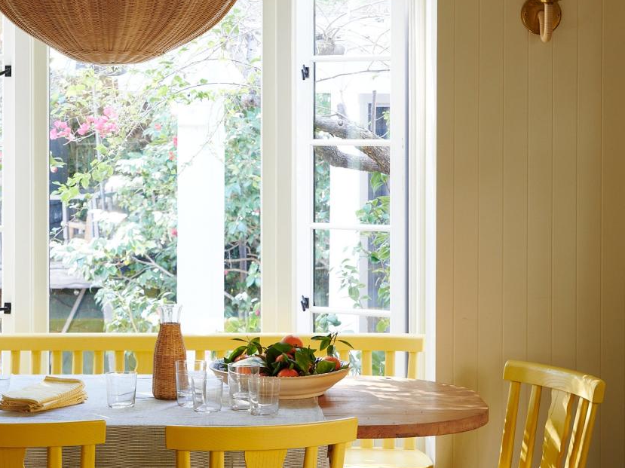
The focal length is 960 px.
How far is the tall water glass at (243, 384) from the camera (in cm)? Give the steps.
Edges: (243, 365), (243, 410)
Actual size ≈ 11.7 cm
Size in pixels = 410 - 365 = 45 px
Depth = focal length × actual size / size in pixels = 960 × 11.7 / 45 = 249.6 cm
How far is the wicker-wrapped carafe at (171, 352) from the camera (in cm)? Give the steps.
Edges: (174, 304), (165, 400)
Actual size ≈ 26.4 cm
Size in pixels = √((174 - 165)² + (400 - 304)²) = 96 px
Depth = focal length × actual size / size in pixels = 960 × 26.4 / 96 = 264.0 cm
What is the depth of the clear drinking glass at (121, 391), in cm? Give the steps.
Edges: (121, 372), (121, 409)
Actual size ≈ 9.6 cm
Size in pixels = 409 - 372 = 37 px
Depth = focal length × actual size / size in pixels = 960 × 9.6 / 37 = 249.1 cm
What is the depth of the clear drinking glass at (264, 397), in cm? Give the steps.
Edges: (262, 375), (262, 415)
Actual size ≈ 10.2 cm
Size in pixels = 415 - 375 = 40 px
Depth = focal length × actual size / size in pixels = 960 × 10.2 / 40 = 244.8 cm
